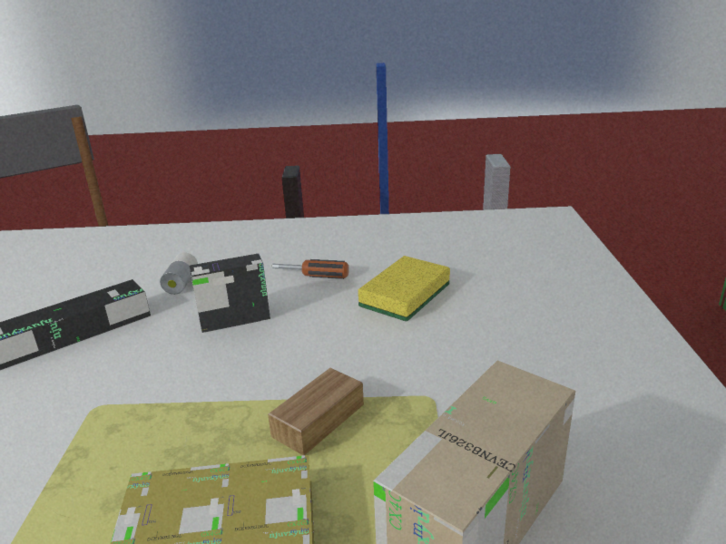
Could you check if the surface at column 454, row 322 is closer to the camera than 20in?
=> no
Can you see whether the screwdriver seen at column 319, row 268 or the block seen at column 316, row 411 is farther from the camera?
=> screwdriver
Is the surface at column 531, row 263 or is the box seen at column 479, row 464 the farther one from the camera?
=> surface at column 531, row 263
